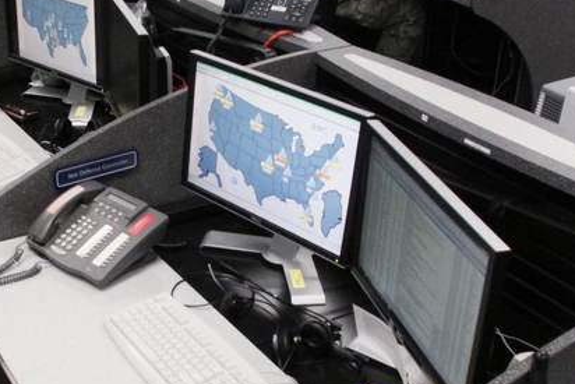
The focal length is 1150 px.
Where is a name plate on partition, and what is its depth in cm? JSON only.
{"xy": [96, 169], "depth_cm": 228.6}
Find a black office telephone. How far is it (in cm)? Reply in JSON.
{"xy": [96, 232], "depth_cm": 218.3}
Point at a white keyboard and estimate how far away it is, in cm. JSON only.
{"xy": [194, 370], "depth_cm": 186.7}
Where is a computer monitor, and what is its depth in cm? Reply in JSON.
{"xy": [426, 264], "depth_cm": 173.0}
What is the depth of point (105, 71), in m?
2.727
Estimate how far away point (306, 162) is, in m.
2.012
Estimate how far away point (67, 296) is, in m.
2.084
